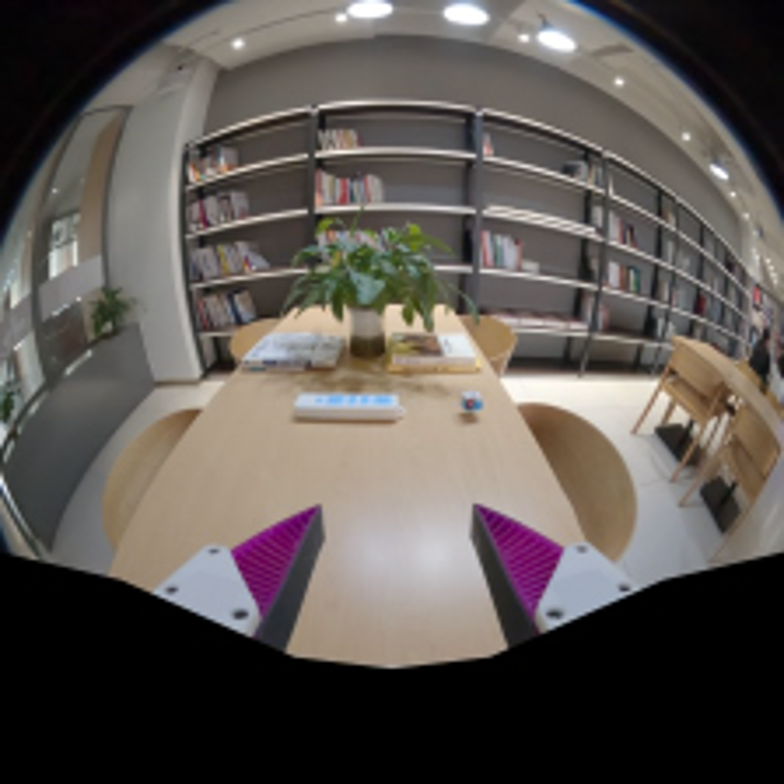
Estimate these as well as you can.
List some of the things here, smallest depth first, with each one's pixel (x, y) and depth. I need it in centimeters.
- wooden chair: [600, 488]; 47.7 cm
- small blue white object: [470, 400]; 54.8 cm
- white power strip: [313, 404]; 55.4 cm
- book: [404, 348]; 75.9 cm
- book: [281, 351]; 76.3 cm
- wooden chair: [246, 337]; 102.4 cm
- wooden chair: [495, 337]; 116.6 cm

